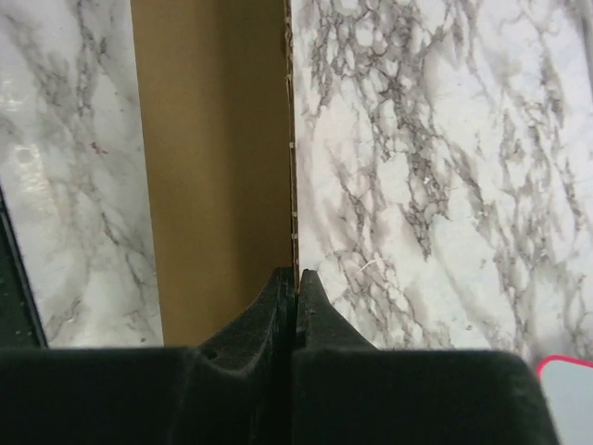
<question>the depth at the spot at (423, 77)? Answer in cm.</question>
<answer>45.4 centimeters</answer>
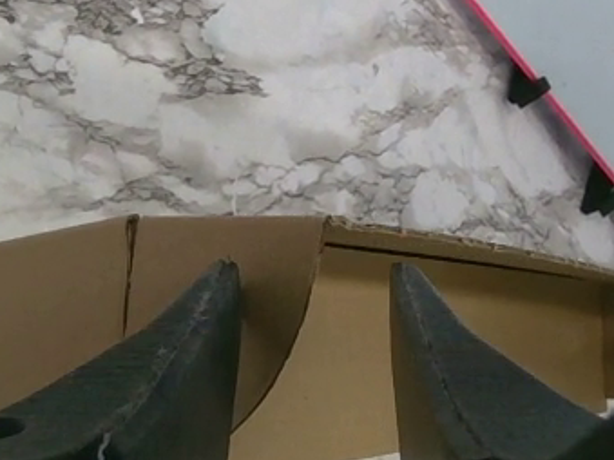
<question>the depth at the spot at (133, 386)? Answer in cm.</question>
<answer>8.9 centimeters</answer>
